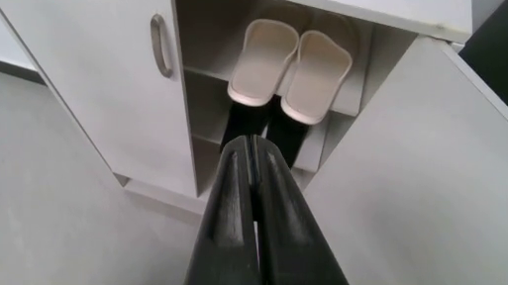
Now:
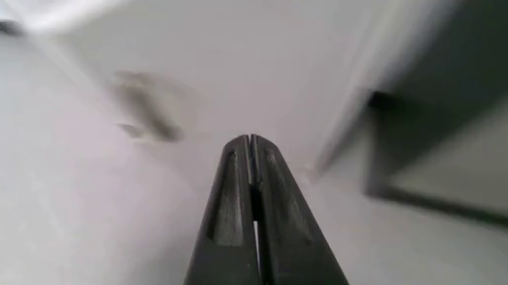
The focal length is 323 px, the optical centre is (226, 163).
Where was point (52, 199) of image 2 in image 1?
[28, 240]
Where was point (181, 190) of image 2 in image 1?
[164, 237]
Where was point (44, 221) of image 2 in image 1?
[16, 262]
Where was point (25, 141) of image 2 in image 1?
[5, 177]
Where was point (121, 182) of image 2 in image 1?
[103, 226]
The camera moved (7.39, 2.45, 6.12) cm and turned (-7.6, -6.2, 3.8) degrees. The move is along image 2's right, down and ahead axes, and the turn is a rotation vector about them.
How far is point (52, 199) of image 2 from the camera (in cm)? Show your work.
In image 1: (28, 240)
Lens distortion: small
With the camera's turn undone = (28, 240) rotated by (7.6, 6.2, -3.8) degrees = (81, 204)
Disparity in x = 81 - 52 = 29 px
Pixels from centre = 81 - 226 = -145 px
Depth = (focal length * move right - pixels from centre * move ahead) / disparity = (323 * 7.39 - (-145) * 6.12) / 29 = (2386.97 - (-887.4)) / 29 = 3274.37 / 29 = 112.9 cm
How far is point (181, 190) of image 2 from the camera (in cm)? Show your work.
In image 1: (164, 237)
Lens distortion: small
With the camera's turn undone = (164, 237) rotated by (7.6, 6.2, -3.8) degrees = (204, 195)
Disparity in x = 204 - 181 = 23 px
Pixels from centre = 204 - 226 = -22 px
Depth = (focal length * move right - pixels from centre * move ahead) / disparity = (323 * 7.39 - (-22) * 6.12) / 23 = (2386.97 - (-134.64)) / 23 = 2521.61 / 23 = 109.6 cm
